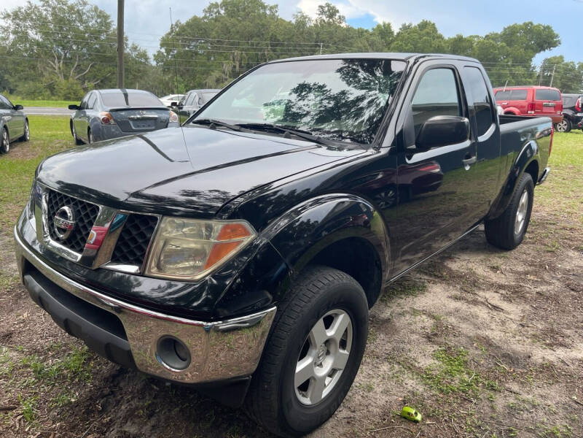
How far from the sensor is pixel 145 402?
237cm

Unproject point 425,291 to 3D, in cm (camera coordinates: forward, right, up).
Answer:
(383, 113, -61)

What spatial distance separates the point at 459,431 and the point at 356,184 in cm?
132

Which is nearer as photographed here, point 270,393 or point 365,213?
point 270,393

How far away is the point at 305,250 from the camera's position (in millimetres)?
1918

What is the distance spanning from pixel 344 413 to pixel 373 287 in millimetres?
678

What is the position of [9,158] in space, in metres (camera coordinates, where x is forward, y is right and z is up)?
(9.38, -5.80, 1.24)

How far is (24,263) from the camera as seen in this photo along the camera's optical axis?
2.30 metres

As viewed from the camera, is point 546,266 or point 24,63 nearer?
point 546,266

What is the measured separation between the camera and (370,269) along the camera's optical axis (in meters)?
2.52

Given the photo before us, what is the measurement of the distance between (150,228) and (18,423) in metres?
1.28

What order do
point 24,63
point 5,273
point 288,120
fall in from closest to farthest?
point 288,120 → point 5,273 → point 24,63

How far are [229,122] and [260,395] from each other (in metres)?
1.88

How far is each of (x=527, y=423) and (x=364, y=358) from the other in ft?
3.04

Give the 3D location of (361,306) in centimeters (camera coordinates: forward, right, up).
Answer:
(226, 35, -43)

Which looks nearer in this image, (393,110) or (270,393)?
(270,393)

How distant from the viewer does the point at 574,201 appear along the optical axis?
23.0 feet

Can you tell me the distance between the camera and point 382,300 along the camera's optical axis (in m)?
3.62

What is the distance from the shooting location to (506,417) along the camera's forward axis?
2.37m

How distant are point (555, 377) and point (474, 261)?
189cm

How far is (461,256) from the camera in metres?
4.69

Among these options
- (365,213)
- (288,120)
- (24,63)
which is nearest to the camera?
(365,213)

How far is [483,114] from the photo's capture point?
12.2 ft
